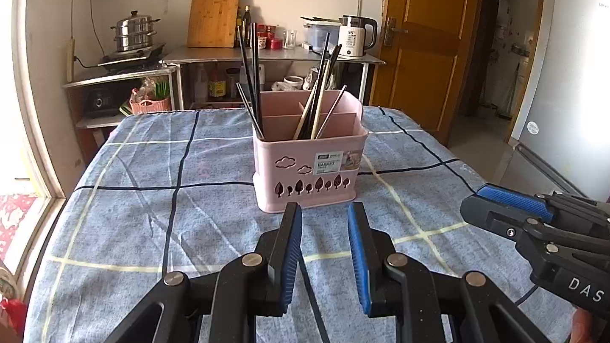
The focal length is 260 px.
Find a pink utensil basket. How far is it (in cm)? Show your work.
Position in the image: (317, 171)
Edge pixels: (254, 151), (362, 151)
Size in the image = 362 - 254 = 108 px
Physical size ≈ 14.3 cm
Depth = focal length · physical size / size in the image = 260 · 14.3 / 108 = 34.4 cm
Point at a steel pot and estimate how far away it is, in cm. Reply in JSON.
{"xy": [133, 30], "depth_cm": 100.7}
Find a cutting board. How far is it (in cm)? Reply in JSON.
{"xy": [213, 12], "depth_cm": 134.6}
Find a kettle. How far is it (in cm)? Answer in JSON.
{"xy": [352, 30], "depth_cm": 128.2}
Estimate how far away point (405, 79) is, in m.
1.637
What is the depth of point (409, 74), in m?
1.627
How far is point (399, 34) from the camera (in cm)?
146.1
